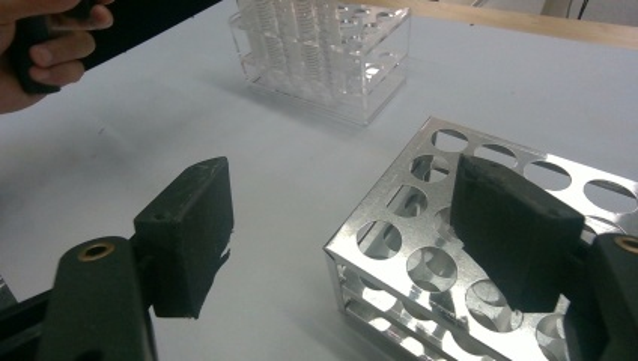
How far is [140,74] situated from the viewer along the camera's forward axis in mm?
413

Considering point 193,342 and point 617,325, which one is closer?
point 617,325

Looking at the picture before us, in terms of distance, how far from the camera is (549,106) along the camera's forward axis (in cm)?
28.5

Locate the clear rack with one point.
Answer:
(331,51)

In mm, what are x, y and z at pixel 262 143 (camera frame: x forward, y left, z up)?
(299, 50, 35)

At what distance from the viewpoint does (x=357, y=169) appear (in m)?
0.26

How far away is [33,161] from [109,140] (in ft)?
0.24

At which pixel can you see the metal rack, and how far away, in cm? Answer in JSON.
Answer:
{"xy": [420, 241], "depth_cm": 13.4}

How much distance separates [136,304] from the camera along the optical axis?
0.06m

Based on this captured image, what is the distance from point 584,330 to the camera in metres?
0.07

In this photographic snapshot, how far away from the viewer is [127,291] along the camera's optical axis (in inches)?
2.25

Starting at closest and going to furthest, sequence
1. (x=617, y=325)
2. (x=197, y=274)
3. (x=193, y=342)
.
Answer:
(x=617, y=325) → (x=197, y=274) → (x=193, y=342)

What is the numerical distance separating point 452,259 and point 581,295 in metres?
0.06

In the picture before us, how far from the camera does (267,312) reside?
0.20m

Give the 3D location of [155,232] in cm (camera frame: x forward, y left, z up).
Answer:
(7.0, 3.5, -1.1)

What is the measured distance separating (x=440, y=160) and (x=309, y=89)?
188 mm

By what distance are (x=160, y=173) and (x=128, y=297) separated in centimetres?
25.7

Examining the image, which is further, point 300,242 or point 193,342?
point 300,242

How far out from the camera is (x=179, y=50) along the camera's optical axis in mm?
446
